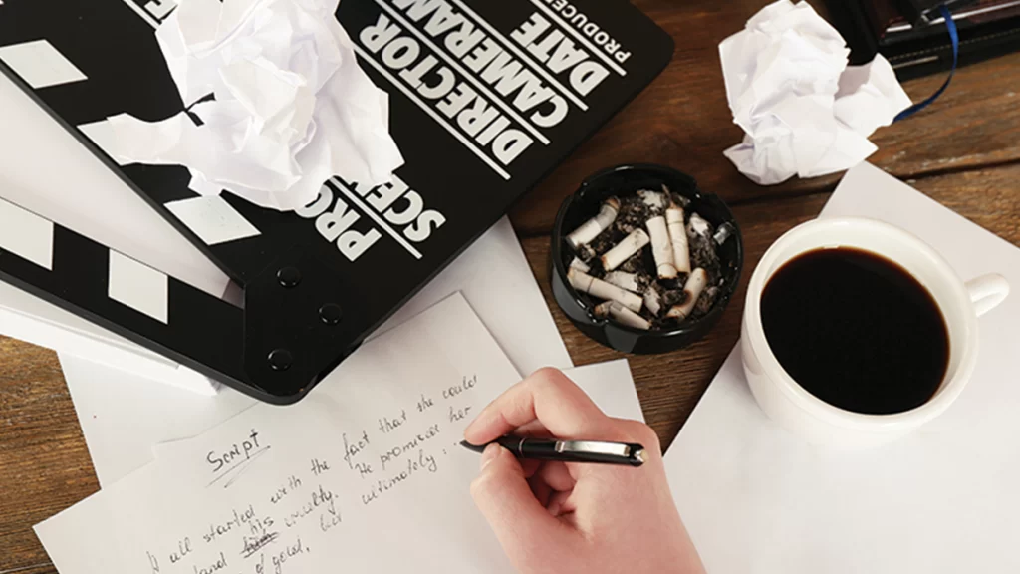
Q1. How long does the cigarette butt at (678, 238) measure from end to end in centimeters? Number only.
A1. 3.3

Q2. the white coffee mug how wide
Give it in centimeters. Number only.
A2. 10.4

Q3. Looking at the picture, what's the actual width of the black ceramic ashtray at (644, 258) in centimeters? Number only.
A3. 9.1

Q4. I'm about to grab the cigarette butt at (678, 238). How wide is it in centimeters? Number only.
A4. 0.8

